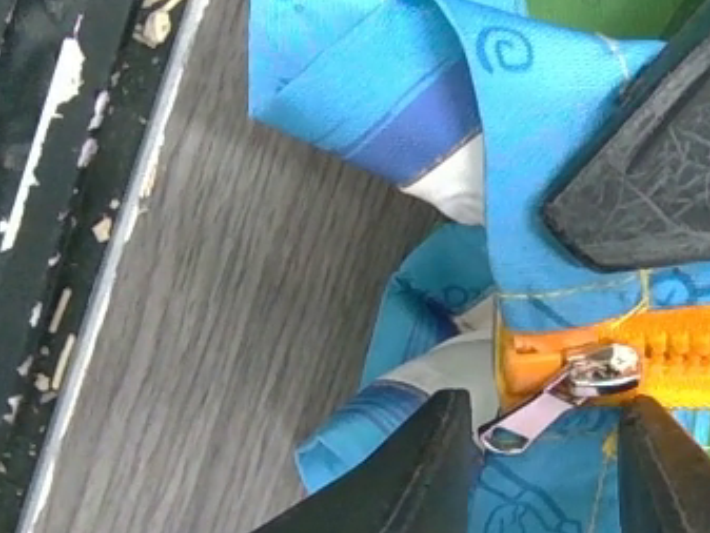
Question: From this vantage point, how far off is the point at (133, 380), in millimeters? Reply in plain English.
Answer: Approximately 204 mm.

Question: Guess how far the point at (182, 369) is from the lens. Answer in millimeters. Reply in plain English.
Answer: The depth is 206 mm.

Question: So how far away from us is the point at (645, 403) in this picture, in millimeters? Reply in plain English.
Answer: The depth is 129 mm.

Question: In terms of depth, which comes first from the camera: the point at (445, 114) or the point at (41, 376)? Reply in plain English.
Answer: The point at (445, 114) is in front.

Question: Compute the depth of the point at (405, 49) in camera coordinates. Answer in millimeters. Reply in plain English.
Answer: Around 120 mm.

